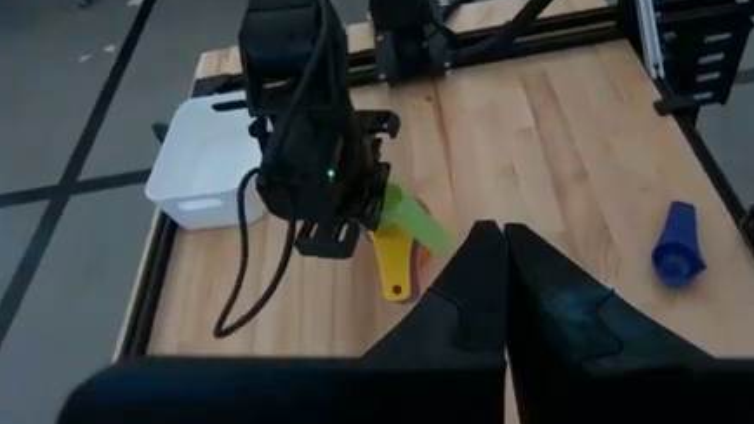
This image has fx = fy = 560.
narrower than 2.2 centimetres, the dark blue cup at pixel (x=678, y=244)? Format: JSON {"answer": false}
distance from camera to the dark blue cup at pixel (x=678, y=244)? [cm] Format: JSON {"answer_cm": 65.0}
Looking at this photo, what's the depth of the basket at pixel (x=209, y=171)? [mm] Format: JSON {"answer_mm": 743}
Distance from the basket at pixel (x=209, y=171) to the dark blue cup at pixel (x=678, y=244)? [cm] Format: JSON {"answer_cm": 59.8}
